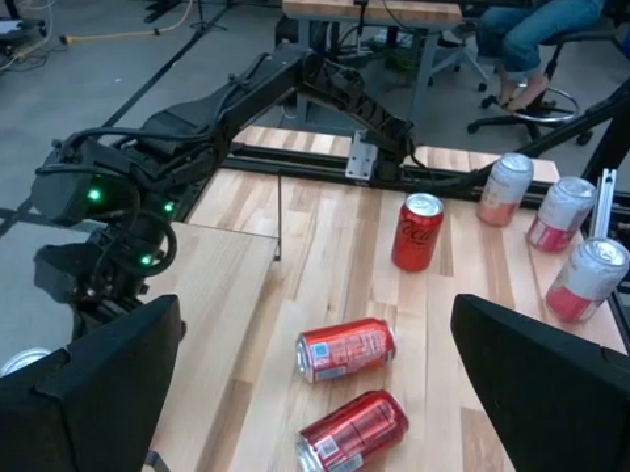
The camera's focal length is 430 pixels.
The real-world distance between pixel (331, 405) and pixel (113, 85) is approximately 9.8 ft.
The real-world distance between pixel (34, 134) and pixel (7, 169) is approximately 1.2 ft.
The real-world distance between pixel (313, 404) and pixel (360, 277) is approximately 0.8 ft.
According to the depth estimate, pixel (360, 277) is 2.3 ft from the camera.
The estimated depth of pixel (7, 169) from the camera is 7.0 ft.
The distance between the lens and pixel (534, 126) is 8.4 ft.
